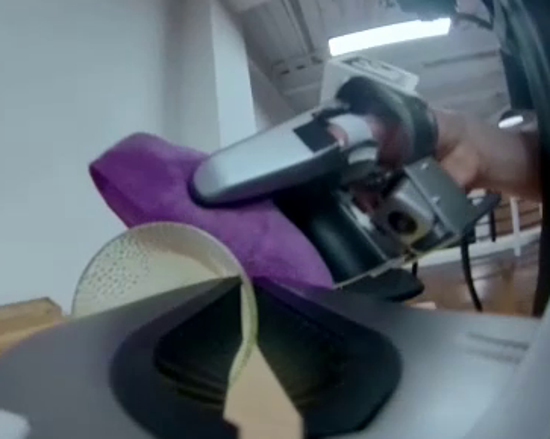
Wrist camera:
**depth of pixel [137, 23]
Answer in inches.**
Around 26.6 in

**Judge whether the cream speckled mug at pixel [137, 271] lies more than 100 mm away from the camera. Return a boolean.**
True

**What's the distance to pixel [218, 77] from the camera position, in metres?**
Around 0.965 m

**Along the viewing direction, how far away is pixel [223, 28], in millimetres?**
Around 1026 mm

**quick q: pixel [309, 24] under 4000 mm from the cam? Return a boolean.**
True

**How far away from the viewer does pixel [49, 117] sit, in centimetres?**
Around 42.9 cm

